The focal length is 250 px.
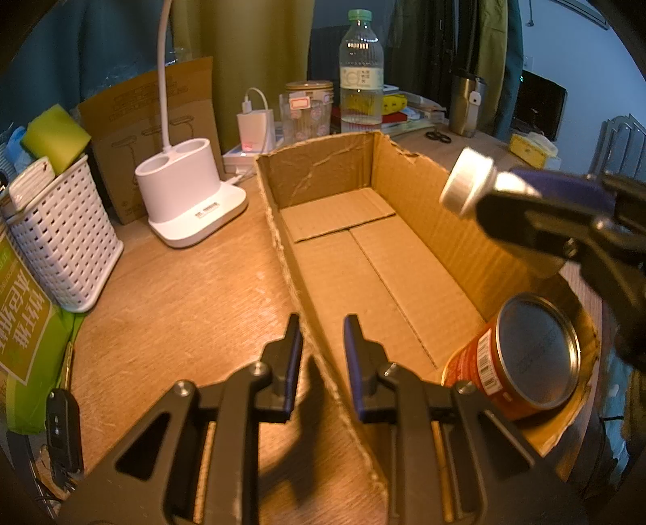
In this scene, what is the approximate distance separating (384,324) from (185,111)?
297 millimetres

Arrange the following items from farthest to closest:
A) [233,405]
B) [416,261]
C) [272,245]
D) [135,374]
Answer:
[272,245]
[416,261]
[135,374]
[233,405]

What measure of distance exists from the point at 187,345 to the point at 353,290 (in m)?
0.12

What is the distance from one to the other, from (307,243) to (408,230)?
0.302ft

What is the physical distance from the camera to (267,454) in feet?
0.33

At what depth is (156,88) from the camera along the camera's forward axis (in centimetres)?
17.4

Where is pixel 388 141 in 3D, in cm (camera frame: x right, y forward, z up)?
(6.3, 20.7, 11.2)

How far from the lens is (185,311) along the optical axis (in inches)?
6.41

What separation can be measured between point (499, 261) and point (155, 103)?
1.139 ft

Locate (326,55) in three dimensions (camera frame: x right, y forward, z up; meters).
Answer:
(0.013, 0.468, 0.518)

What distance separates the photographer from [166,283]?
18.1cm

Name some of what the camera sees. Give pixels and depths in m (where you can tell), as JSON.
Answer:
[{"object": "grained wood desk", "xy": [182, 307], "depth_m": 0.166}, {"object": "matt corrugated cardboard box", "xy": [403, 258], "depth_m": 0.192}, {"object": "shiny metal-ended can", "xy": [533, 350]}, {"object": "red metal tin", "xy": [512, 358], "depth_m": 0.066}]

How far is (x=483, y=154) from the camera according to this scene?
39.8 cm

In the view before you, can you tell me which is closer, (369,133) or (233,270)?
(233,270)

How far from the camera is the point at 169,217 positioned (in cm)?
22.1

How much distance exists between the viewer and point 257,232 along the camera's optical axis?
0.23 meters

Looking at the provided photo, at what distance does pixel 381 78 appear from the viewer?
0.889 ft

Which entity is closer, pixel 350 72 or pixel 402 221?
pixel 402 221
